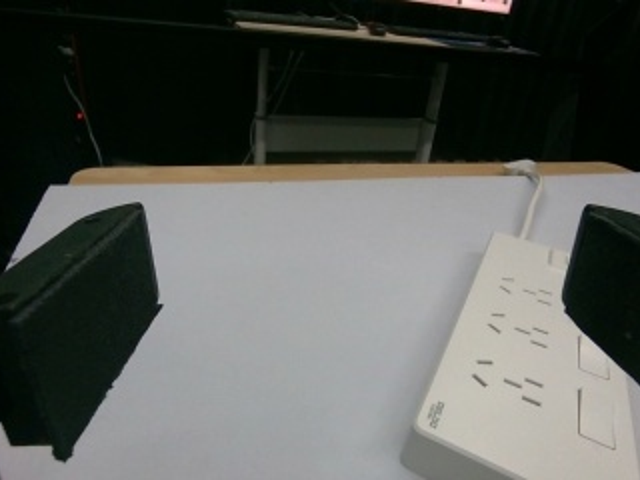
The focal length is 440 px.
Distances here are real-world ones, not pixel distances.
distance pixel (115, 99) to pixel (287, 311) ... 6.3ft
distance pixel (229, 125) to pixel (19, 73) ... 2.9ft
distance pixel (415, 429) to pixel (321, 223) ... 0.8ft
pixel (19, 73) depth (from camera) ... 3.9ft
